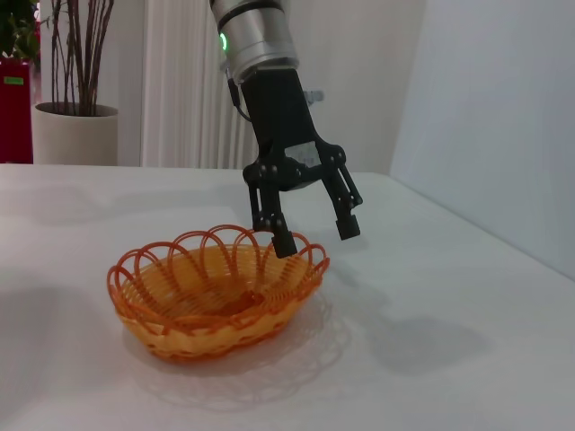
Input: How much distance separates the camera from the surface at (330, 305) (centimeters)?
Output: Somewhere near 44.5 centimeters.
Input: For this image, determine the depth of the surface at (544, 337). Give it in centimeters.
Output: The camera is 44.1 centimeters from the surface at (544, 337).
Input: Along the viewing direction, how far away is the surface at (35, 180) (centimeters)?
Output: 66.1 centimeters, roughly.
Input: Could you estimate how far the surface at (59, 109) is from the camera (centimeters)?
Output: That's 228.7 centimeters.
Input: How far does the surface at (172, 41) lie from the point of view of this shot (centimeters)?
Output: Close to 169.2 centimeters.
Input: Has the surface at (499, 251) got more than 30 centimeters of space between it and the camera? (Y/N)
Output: Y
